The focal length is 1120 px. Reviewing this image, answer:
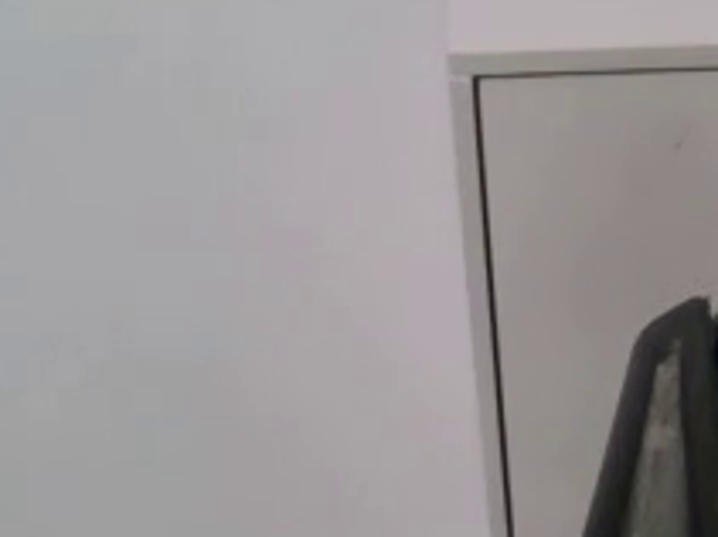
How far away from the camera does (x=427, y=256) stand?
0.756 m

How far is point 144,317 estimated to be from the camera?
0.806 metres

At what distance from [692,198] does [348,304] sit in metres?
0.392

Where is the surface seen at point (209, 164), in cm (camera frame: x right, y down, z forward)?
(-8.5, -6.1, 72.9)

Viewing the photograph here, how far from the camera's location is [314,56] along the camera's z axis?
0.680 m

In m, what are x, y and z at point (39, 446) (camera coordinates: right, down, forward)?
(-0.228, 0.134, 0.889)

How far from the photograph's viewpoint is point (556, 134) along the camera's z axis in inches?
15.99

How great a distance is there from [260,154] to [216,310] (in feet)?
0.421

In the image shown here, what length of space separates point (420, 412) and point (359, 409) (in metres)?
0.045

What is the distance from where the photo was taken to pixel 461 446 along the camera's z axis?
2.812ft

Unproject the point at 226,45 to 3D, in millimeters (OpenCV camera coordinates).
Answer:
(-69, -124, 683)

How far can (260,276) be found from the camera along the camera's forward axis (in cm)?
77.7

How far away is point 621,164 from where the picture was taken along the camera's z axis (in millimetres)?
412

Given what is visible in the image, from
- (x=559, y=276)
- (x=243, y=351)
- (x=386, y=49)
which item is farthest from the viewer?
(x=243, y=351)

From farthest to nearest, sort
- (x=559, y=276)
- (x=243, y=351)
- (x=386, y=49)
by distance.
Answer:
(x=243, y=351), (x=386, y=49), (x=559, y=276)

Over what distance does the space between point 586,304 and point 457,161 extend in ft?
0.284

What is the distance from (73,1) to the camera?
0.677 meters

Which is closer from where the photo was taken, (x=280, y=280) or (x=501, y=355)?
(x=501, y=355)

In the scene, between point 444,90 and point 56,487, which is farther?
point 56,487

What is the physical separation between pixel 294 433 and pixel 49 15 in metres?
0.336

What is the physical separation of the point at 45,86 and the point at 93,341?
19.0 centimetres

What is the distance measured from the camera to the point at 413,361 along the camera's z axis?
812mm
